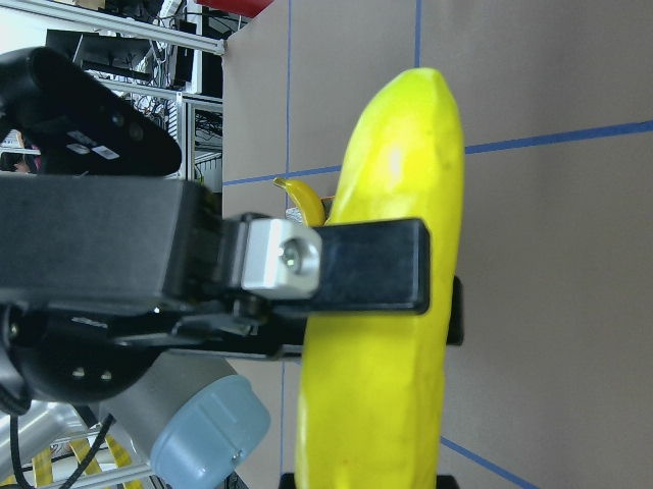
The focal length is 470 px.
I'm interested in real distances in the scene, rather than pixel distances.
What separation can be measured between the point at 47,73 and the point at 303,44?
856 millimetres

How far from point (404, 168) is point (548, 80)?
0.48m

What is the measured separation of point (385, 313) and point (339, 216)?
36mm

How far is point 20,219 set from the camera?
116 mm

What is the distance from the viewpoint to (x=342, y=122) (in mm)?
855

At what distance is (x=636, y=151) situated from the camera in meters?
0.45

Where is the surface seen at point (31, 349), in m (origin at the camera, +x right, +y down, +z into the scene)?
(-0.098, 0.035, 0.155)

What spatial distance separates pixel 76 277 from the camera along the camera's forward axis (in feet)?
0.35

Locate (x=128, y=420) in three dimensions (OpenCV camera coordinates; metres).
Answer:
(-0.139, 0.124, 0.329)

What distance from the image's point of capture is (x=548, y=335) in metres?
0.52

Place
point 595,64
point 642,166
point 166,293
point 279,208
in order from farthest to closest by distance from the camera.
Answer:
point 279,208
point 595,64
point 642,166
point 166,293

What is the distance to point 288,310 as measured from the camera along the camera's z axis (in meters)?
0.12

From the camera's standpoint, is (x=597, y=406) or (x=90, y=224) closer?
(x=90, y=224)

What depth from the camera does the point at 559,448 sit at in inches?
20.21

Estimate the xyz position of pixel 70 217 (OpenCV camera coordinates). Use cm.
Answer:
(-6.1, -0.6, 11.1)

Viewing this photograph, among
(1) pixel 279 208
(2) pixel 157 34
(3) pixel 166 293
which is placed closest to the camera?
(3) pixel 166 293

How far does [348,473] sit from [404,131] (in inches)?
3.69

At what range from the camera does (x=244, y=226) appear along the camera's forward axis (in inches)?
4.43

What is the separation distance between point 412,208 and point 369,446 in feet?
0.21

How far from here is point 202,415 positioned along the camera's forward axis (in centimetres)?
32.7

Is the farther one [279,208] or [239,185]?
[239,185]

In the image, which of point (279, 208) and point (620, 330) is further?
point (279, 208)

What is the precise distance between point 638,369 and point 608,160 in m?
0.20
